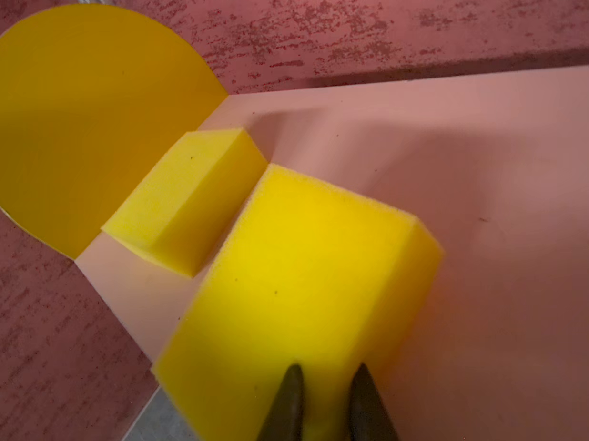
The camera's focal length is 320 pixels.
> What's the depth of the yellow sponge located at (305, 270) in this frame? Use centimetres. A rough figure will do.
About 10 centimetres from the camera.
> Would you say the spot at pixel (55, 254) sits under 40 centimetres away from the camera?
No
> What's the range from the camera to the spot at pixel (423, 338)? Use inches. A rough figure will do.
Approximately 4 inches.
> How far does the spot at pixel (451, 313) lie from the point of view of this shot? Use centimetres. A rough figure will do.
I'd estimate 10 centimetres.
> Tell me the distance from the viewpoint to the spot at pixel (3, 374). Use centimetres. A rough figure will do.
I'd estimate 60 centimetres.
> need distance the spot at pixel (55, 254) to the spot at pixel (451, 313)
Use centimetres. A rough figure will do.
I'd say 70 centimetres.
